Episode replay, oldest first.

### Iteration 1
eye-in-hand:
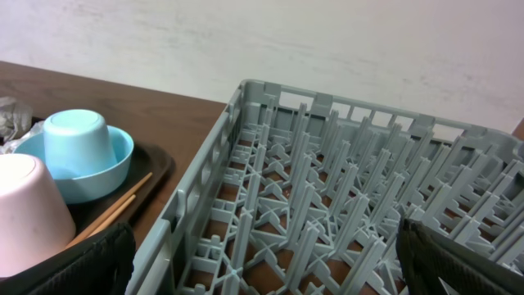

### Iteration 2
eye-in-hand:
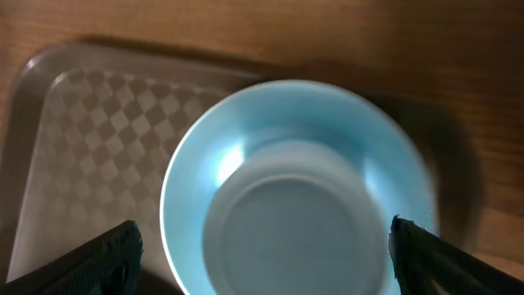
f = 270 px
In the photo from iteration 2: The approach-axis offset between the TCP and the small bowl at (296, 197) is 2.2 in.
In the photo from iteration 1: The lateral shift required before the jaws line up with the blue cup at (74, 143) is 7.5 in to the left.
